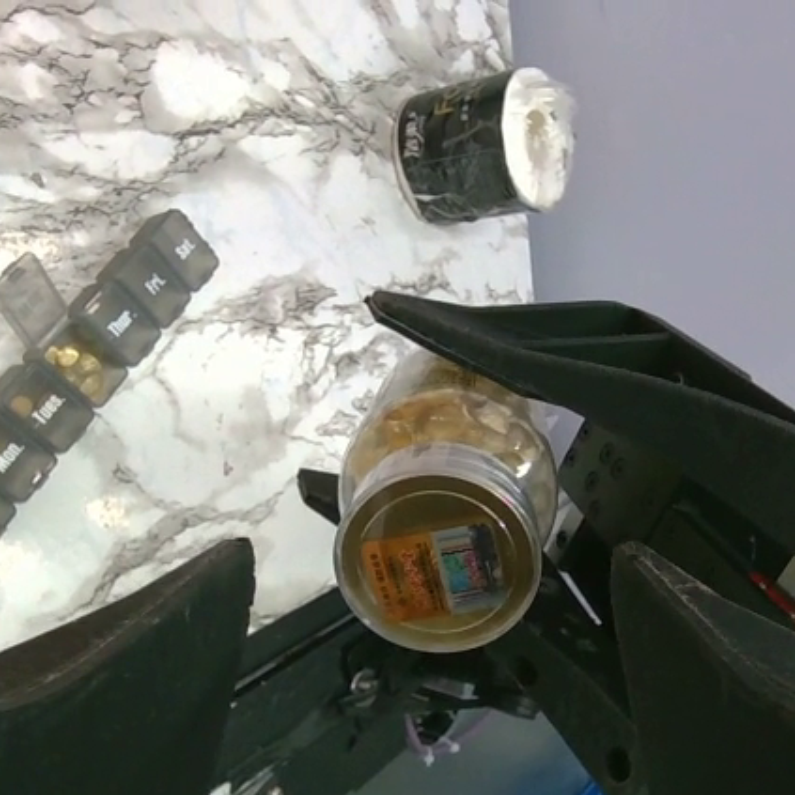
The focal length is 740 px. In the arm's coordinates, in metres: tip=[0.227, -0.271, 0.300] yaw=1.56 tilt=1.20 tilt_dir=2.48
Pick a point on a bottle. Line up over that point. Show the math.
Bottle: at (450, 470)
Where the gripper would land: (430, 552)
Error right in the image ≈ -0.010 m, ignoring height (the point only appears right of the landing spot because of the viewpoint)
Error up in the image ≈ 0.017 m
Image right, in the arm's axes = (cos(yaw), sin(yaw)) = (cos(1.56), sin(1.56)) = (0.011, 1.000)
Image up, in the arm's axes = (-sin(yaw), cos(yaw)) = (-1.000, 0.011)
Move = error right × image right + error up × image up = -0.010 × (0.011, 1.000) + 0.017 × (-1.000, 0.011) = (-0.017, -0.010) m
Target = tip + move = (0.227, -0.271) + (-0.017, -0.010) = (0.210, -0.281) m
Distance to move = √((-0.017)² + (-0.010)²) = 0.01972 m
Lined up before moving (within 0.02 m)? 0.01972 < 0.02, so yes
